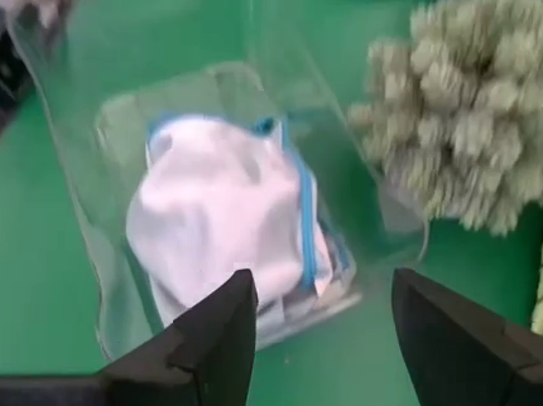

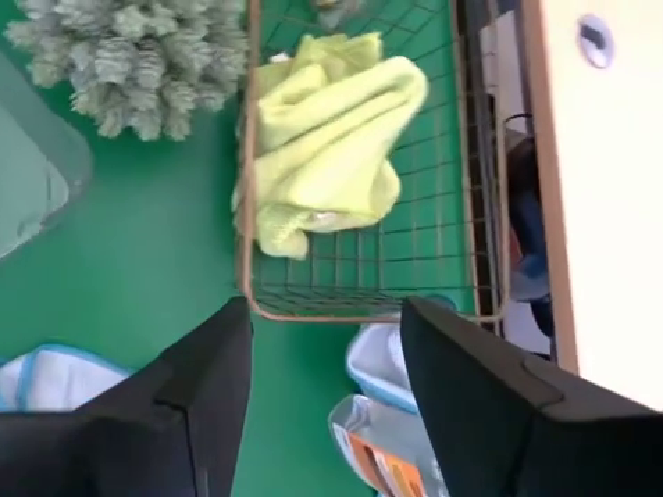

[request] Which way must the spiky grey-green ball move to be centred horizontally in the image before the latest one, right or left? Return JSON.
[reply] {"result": "left"}
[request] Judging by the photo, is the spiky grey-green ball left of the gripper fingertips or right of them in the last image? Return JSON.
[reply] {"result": "left"}
